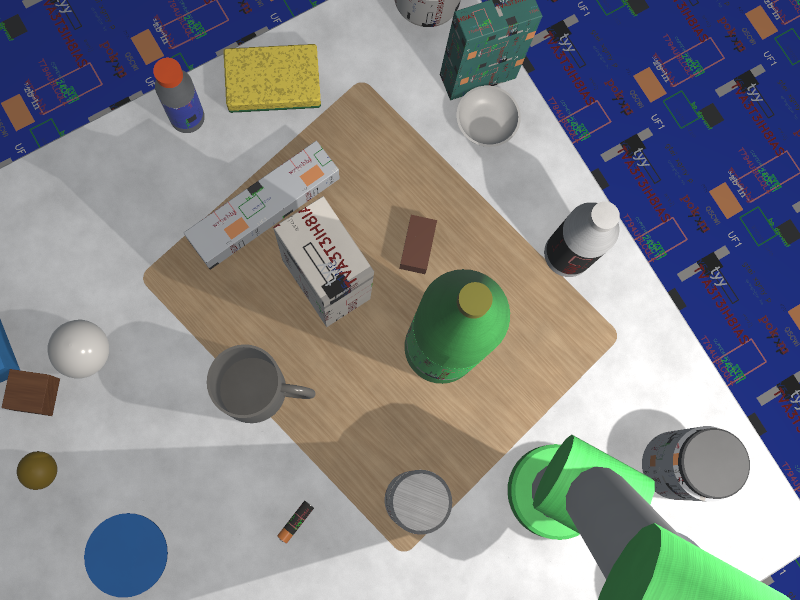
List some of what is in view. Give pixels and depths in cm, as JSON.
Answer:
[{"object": "can", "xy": [418, 501], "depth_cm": 100.6}, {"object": "block", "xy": [30, 392], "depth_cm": 108.1}]

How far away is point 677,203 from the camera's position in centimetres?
215.6

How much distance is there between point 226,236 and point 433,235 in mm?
243

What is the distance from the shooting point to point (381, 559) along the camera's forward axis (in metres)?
1.112

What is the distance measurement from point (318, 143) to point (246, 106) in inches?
4.12

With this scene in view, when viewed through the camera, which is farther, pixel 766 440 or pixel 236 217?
pixel 766 440

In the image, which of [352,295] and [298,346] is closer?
[352,295]

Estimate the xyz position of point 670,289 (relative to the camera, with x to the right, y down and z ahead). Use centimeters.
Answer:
(59.0, -2.3, 211.9)

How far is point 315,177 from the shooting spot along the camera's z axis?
1.151 meters

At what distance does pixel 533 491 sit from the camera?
3.579ft

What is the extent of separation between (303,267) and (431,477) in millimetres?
256

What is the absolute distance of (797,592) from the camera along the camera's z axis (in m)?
2.014

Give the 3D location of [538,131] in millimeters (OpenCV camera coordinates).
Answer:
(174, -211, 1218)

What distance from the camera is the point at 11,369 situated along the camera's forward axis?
42.68 inches

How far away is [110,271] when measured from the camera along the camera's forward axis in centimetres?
115.5

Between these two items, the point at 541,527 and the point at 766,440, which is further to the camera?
the point at 766,440

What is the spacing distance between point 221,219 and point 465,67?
0.334 meters

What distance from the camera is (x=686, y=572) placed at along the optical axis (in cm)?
54.3
